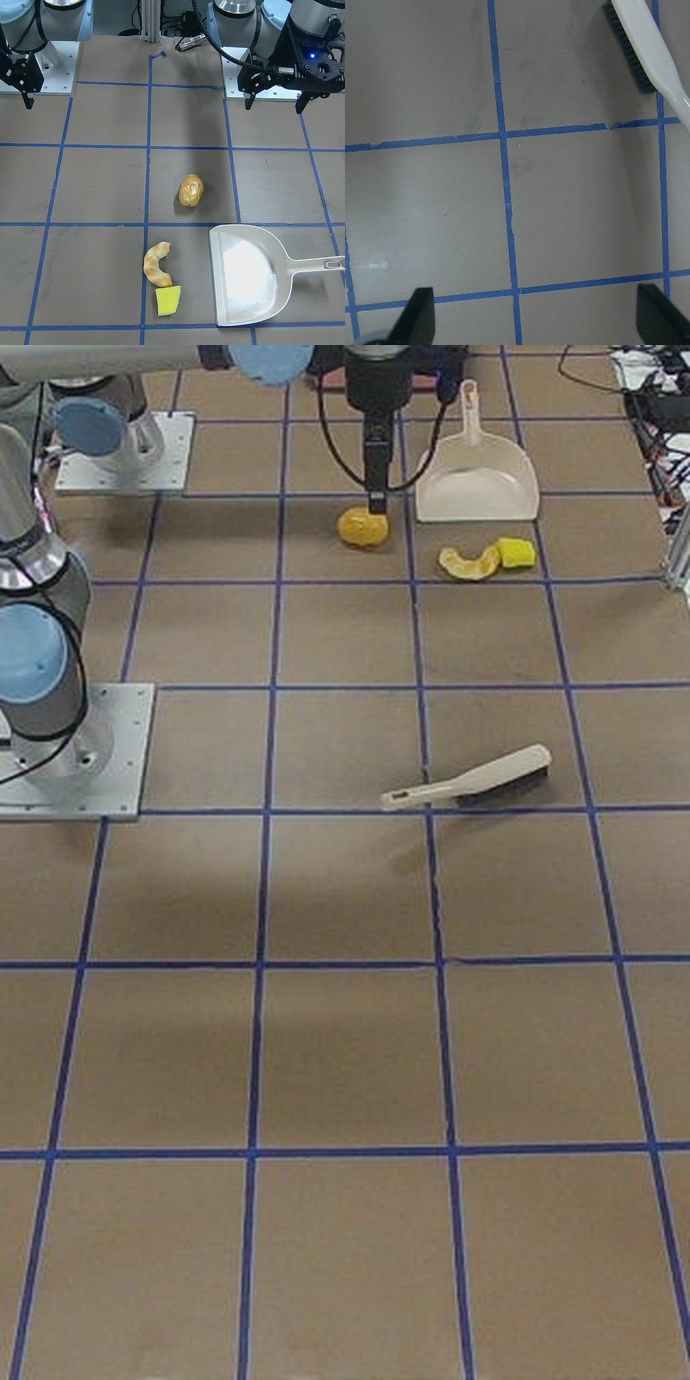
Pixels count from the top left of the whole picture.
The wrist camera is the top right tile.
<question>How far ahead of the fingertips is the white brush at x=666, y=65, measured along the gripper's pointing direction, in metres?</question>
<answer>approximately 0.293 metres</answer>
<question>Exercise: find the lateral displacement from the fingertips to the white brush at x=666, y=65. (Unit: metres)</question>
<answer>0.195 metres to the right</answer>
